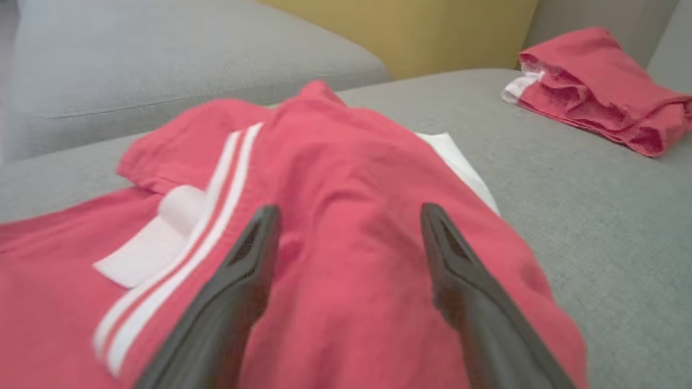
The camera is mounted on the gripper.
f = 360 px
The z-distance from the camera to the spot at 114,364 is 9.5 cm.
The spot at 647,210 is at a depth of 22.5 cm.
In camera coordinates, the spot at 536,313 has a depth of 9.5 cm.
